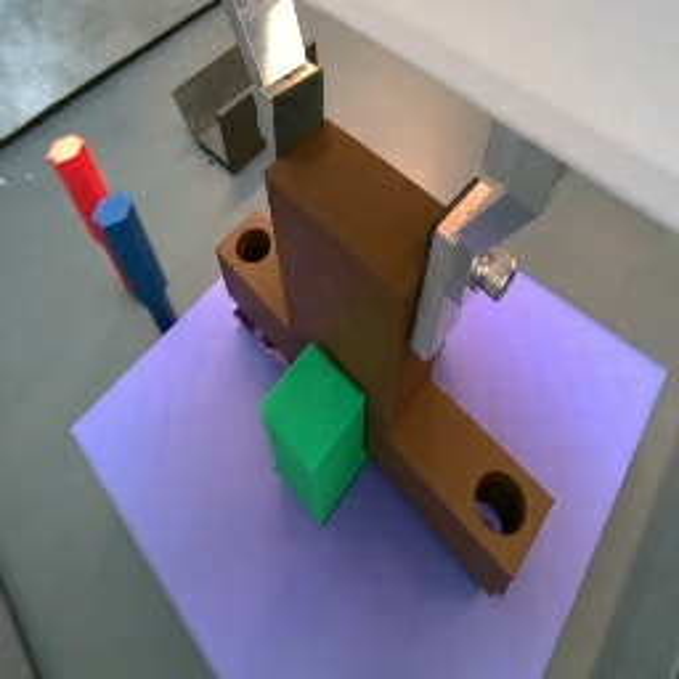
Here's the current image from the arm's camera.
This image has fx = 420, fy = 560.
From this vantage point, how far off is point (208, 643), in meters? 0.177 m
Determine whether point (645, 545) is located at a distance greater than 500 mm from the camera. No
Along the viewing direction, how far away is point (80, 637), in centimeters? 23.1 cm
